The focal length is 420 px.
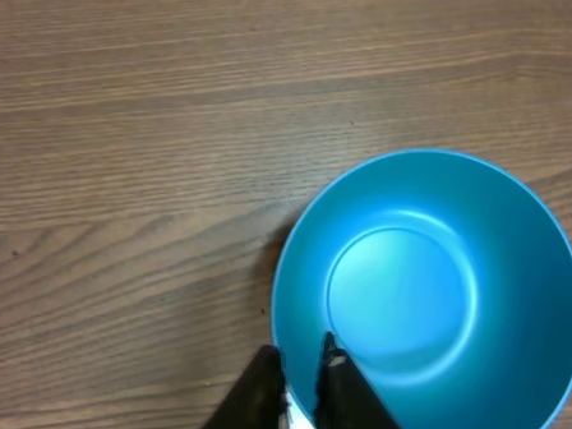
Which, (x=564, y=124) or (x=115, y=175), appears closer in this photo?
(x=115, y=175)

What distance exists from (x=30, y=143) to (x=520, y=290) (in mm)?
351

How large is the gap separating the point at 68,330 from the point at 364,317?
204mm

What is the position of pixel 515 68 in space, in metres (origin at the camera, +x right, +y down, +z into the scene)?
(0.194, -0.124, 0.340)

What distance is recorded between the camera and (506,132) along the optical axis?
0.33m

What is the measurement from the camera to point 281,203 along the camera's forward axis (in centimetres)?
31.4

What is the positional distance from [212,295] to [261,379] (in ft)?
0.75

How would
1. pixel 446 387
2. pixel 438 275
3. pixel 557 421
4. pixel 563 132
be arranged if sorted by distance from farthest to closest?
pixel 563 132 → pixel 557 421 → pixel 438 275 → pixel 446 387

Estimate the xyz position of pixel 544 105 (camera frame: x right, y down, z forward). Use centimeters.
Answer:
(21.8, -9.2, 33.7)

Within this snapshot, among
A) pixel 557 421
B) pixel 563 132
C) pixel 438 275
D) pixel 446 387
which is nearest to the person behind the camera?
pixel 446 387

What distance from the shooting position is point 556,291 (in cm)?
22.3

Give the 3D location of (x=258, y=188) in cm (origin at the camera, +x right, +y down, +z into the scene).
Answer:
(-2.0, -1.9, 31.5)

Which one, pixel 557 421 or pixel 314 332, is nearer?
pixel 314 332

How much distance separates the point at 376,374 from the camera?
26.1 centimetres

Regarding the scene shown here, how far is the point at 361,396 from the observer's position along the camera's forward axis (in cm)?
6.8

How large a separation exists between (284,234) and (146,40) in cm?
18.4

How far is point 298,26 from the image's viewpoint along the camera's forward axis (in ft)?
1.10

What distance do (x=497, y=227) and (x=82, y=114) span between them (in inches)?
11.80

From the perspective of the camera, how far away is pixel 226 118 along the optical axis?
321 mm

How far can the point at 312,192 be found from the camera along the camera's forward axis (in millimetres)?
317

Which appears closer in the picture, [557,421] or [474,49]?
[557,421]

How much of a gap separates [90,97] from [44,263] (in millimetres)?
126

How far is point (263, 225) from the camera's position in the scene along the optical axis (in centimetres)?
31.1
